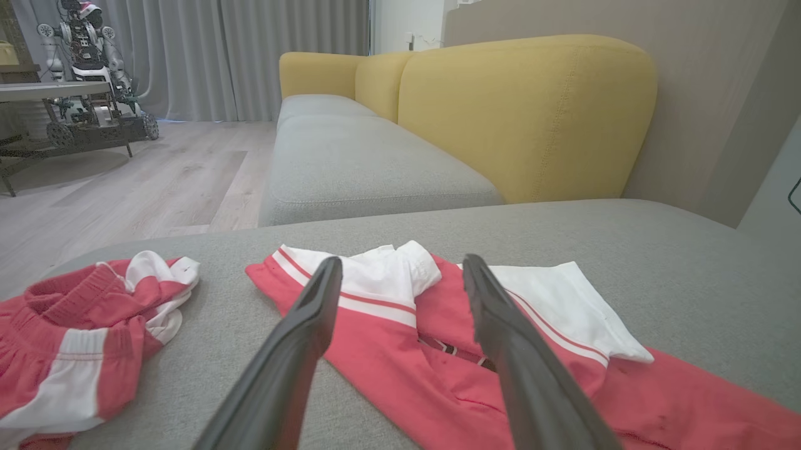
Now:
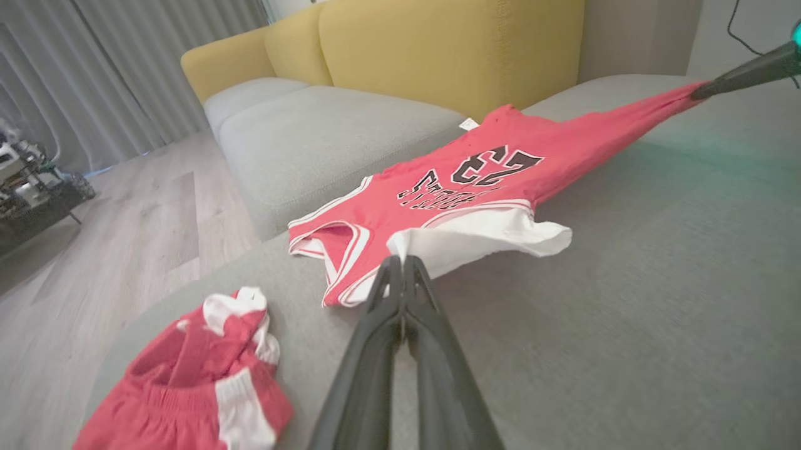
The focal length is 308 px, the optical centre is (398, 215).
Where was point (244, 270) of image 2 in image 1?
[209, 244]
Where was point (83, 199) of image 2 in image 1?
[145, 137]
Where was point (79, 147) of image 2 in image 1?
[166, 96]
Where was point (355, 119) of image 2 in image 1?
[394, 155]
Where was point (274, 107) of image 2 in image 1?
[333, 120]
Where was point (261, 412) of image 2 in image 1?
[96, 379]
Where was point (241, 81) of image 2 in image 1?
[322, 92]
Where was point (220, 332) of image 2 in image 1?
[130, 288]
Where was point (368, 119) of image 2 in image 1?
[405, 159]
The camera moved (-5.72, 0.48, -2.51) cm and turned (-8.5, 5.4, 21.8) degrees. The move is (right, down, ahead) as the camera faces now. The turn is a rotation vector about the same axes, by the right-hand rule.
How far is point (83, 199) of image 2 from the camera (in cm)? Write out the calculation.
Match in image 1: (145, 137)
Lens distortion: too large to triangulate
Depth by eye ≈ 200.5 cm
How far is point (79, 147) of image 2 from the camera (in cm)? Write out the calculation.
Match in image 1: (166, 96)
Lens distortion: too large to triangulate
Depth by eye ≈ 259.8 cm
